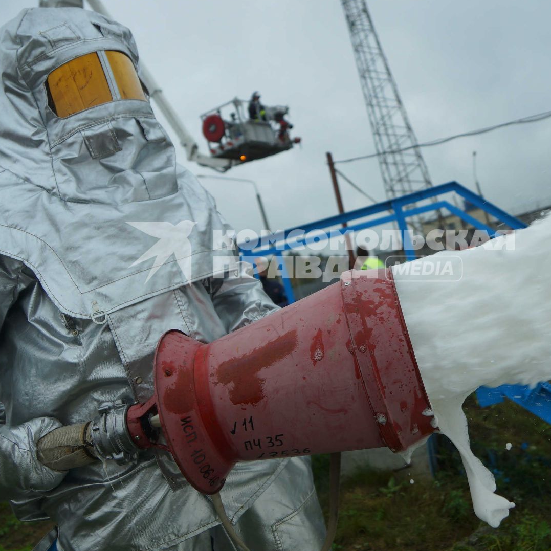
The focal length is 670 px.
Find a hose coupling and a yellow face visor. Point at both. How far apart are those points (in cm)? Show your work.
Hose coupling: at (112, 433), depth ≈ 99.9 cm
Yellow face visor: at (91, 82), depth ≈ 126.3 cm
Gap across the image ≈ 60.4 cm
Depth gap = 126.3 − 99.9 = 26.4 cm
Total distance = √(gap across the image² + depth gap²) = √(60.4² + 26.4²) = 65.9 cm
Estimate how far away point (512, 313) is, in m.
0.80
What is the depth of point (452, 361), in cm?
81.1
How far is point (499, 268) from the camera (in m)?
0.82
